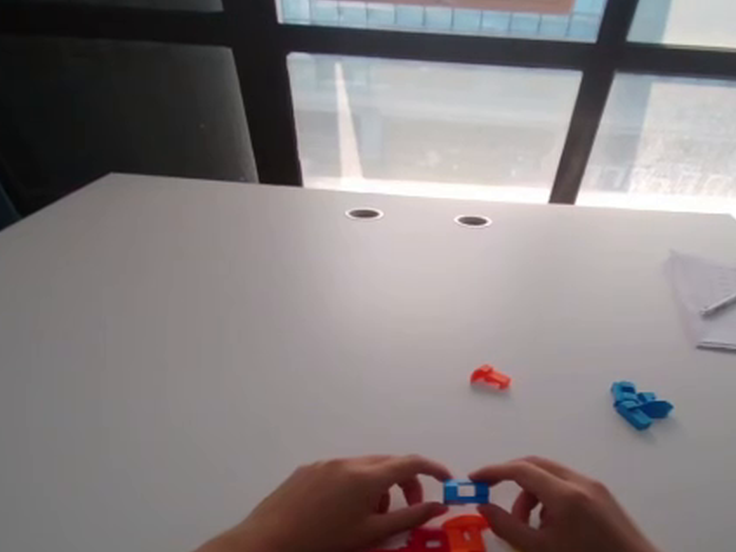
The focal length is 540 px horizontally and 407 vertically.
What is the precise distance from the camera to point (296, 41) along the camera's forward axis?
1.50 meters

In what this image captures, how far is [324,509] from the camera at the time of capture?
324mm

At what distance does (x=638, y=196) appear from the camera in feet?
5.36

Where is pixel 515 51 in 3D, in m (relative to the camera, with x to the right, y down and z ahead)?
(0.354, -0.668, 1.445)

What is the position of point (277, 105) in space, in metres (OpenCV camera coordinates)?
(-0.213, -0.544, 1.605)

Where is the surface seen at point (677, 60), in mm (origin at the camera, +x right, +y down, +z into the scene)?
(746, -667, 1433)

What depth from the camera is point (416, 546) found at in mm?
337

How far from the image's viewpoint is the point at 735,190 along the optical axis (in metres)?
1.60

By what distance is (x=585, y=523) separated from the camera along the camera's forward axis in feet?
0.98

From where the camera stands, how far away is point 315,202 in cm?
104.7

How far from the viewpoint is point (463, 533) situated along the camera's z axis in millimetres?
349

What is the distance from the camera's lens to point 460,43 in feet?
4.80
